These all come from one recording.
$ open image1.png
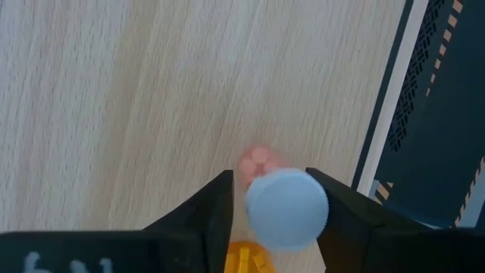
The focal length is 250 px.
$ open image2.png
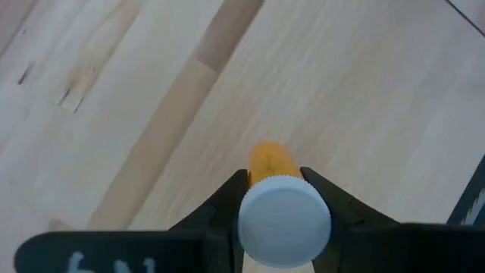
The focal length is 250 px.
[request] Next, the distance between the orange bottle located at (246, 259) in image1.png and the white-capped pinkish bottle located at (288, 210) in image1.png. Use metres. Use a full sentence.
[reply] From the orange bottle located at (246, 259) in image1.png to the white-capped pinkish bottle located at (288, 210) in image1.png it is 0.070 m.
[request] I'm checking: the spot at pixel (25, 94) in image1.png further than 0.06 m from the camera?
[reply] Yes.
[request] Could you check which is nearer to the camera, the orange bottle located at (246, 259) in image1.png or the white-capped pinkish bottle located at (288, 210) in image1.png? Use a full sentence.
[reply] In the depth comparison of the orange bottle located at (246, 259) in image1.png and the white-capped pinkish bottle located at (288, 210) in image1.png, the closer one is the white-capped pinkish bottle.
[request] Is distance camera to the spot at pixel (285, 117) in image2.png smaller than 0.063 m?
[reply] No.
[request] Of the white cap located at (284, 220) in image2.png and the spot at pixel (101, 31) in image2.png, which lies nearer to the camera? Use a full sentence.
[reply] Of the white cap located at (284, 220) in image2.png and the spot at pixel (101, 31) in image2.png, the shallower in depth is the white cap located at (284, 220) in image2.png.
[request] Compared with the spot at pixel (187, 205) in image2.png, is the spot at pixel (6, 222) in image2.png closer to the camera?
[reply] No.
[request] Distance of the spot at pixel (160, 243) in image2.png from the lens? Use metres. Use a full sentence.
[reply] The picture puts the spot at pixel (160, 243) in image2.png at a depth of 0.034 m.
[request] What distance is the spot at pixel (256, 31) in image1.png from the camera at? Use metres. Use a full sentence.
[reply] Judging by eye, the spot at pixel (256, 31) in image1.png is 0.127 m from the camera.
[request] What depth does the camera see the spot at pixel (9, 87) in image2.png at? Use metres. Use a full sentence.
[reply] From where the picture was taken, the spot at pixel (9, 87) in image2.png is about 0.155 m away.
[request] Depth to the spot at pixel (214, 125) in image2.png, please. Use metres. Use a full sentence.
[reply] The spot at pixel (214, 125) in image2.png appears at a camera distance of 0.139 m.
